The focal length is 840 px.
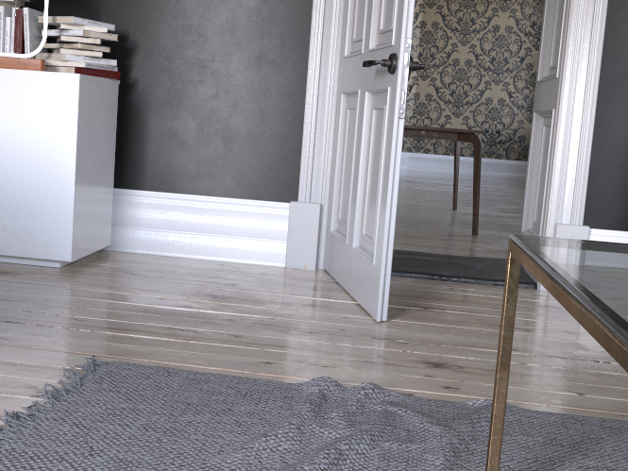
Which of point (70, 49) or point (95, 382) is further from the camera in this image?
point (70, 49)

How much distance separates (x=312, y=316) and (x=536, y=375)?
90cm

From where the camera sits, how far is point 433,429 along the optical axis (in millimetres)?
2124

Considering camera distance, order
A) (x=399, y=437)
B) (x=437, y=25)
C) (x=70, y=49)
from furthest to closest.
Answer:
(x=437, y=25) → (x=70, y=49) → (x=399, y=437)

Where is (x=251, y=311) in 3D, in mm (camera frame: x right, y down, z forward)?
(-243, 296, 3255)

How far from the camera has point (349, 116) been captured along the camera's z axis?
3.96 metres

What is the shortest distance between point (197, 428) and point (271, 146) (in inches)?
94.2

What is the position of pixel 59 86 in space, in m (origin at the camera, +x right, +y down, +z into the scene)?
(-1.12, -0.66, 3.61)

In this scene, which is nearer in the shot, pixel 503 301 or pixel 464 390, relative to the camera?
pixel 503 301

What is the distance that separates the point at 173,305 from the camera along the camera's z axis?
3255 millimetres

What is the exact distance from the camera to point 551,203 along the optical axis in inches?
164

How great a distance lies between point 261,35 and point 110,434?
8.78ft

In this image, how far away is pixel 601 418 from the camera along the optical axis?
7.71 feet

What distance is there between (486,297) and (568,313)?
37 cm

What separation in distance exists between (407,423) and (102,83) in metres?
2.44

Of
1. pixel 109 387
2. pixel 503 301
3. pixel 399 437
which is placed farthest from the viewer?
pixel 109 387

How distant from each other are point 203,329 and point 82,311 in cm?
48

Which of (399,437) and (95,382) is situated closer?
(399,437)

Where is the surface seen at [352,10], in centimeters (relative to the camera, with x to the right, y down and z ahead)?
(19, -108, 399)

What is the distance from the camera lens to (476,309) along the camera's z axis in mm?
3646

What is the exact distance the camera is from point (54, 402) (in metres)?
2.10

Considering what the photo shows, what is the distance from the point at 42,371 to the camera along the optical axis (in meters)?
2.34

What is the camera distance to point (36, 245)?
3.72 meters
